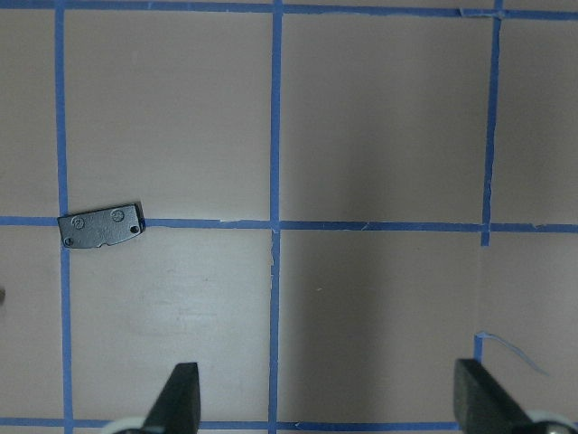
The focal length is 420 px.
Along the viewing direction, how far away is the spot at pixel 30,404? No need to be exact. 50cm.
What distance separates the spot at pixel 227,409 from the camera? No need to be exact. 51cm.
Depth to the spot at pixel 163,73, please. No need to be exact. 45cm.
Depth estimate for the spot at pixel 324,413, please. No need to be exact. 52cm.
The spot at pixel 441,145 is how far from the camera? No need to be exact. 47cm.
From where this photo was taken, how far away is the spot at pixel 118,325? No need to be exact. 49cm.
